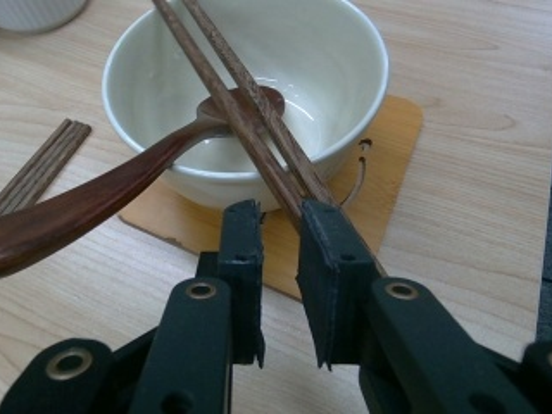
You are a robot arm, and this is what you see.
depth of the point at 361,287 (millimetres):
76
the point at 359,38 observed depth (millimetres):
172
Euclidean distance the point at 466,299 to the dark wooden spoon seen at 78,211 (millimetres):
169
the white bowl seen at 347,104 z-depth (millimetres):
185
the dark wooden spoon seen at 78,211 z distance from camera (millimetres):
72
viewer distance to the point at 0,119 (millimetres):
236
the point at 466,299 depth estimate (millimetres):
177
